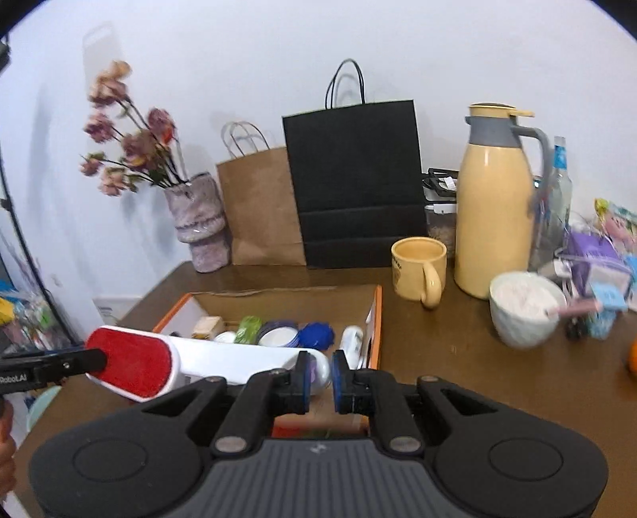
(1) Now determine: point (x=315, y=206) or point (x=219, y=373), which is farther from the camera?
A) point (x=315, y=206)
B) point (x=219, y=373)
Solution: A)
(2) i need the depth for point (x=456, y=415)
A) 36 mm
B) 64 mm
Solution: B)
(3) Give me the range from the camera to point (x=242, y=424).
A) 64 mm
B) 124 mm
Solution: A)
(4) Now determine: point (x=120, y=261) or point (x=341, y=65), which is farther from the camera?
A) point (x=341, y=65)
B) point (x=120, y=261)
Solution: B)
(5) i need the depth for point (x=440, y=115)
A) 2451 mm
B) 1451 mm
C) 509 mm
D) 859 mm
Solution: C)
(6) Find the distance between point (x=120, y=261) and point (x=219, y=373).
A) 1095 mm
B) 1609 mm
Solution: A)
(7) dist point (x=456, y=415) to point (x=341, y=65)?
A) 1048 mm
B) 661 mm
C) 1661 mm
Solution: B)
